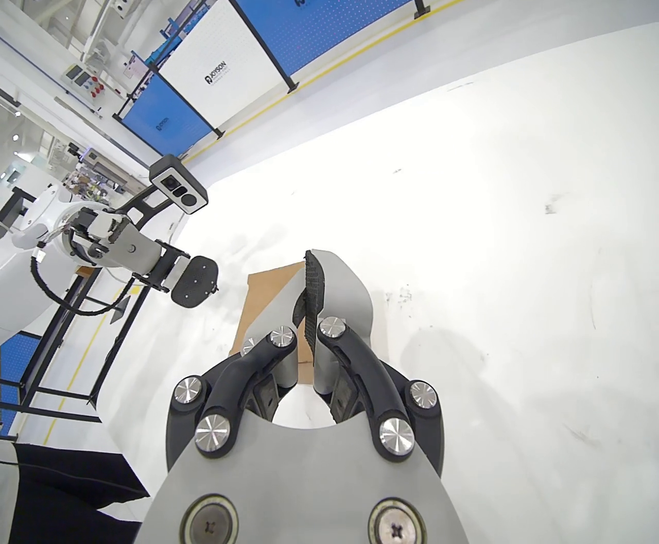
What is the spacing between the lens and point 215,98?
9.114ft

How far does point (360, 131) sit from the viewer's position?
39.4 centimetres

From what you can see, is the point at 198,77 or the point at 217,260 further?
the point at 198,77

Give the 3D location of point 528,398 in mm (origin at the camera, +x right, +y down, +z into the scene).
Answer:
(134, 88, 144)

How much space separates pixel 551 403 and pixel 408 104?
38.7 centimetres

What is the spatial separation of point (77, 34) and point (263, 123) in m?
3.089

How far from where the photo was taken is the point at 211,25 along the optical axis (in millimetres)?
2159

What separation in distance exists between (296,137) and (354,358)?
7.013 feet

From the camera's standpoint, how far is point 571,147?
19.8 cm

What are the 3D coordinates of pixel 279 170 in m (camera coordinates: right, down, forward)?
(-0.074, -0.174, 0.489)

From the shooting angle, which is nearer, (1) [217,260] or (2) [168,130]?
(1) [217,260]

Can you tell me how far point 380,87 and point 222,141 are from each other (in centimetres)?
212.8

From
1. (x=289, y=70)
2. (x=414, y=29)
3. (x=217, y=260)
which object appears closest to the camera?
(x=217, y=260)

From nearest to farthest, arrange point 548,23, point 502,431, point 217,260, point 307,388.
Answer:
point 502,431 < point 307,388 < point 217,260 < point 548,23

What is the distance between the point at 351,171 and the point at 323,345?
324mm

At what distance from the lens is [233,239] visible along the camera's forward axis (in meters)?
0.464

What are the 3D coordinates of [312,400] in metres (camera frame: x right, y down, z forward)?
(-0.004, 0.131, 0.229)

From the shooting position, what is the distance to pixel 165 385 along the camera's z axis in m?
0.370

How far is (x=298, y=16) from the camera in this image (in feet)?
6.528

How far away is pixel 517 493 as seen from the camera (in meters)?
0.125

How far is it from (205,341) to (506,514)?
370 millimetres

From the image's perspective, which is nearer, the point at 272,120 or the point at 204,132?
the point at 272,120

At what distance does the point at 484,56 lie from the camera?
1.272 metres
